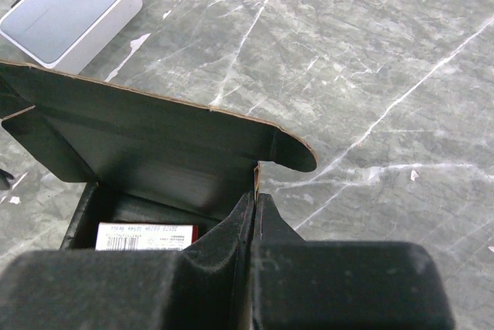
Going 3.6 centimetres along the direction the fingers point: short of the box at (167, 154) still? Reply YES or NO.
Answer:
NO
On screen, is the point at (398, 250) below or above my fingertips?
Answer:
below
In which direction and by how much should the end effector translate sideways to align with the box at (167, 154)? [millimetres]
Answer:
left by 48
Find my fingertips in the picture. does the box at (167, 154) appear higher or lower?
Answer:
higher
